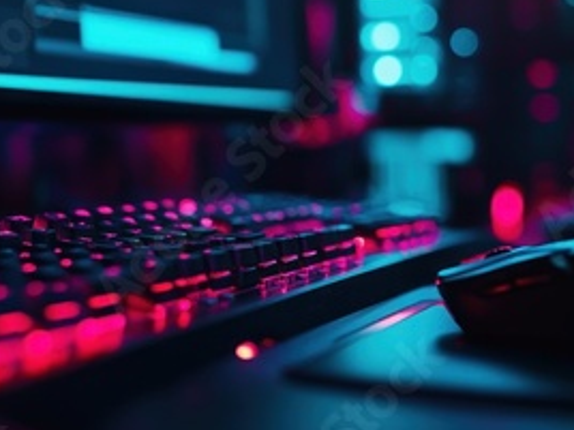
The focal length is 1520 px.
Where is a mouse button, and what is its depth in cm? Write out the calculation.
Location: (508, 268)
Edges: (440, 279), (566, 259)
Size in the image = sqrt((566 - 440)**2 + (279 - 259)**2) = 128 px
Actual size ~ 4.8 cm
Depth = focal length * actual size / size in the image = 1520 * 4.8 / 128 = 57.0 cm
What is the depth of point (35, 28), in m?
0.753
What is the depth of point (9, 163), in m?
0.836
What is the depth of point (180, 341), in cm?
52.6
